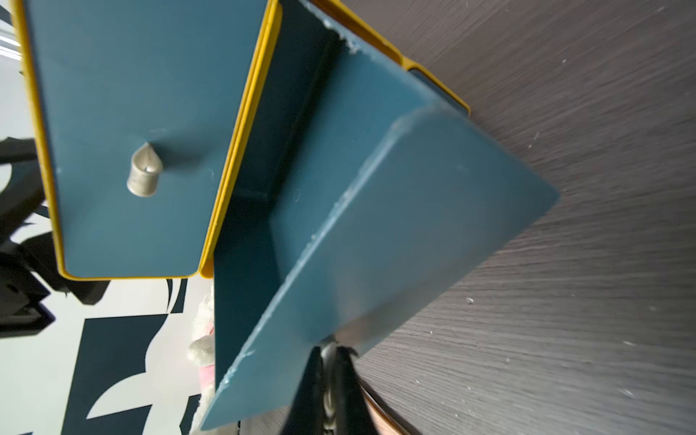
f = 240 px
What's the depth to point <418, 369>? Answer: 0.192m
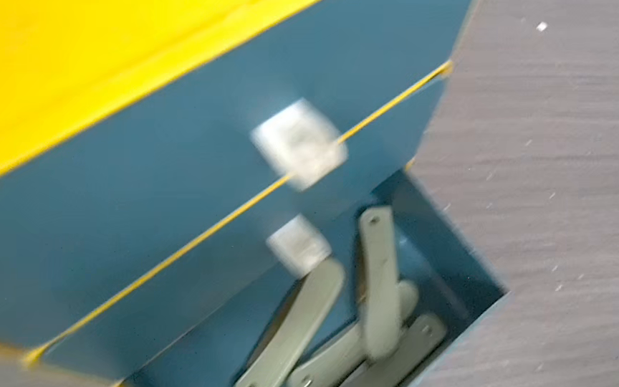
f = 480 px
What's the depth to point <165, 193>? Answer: 0.143m
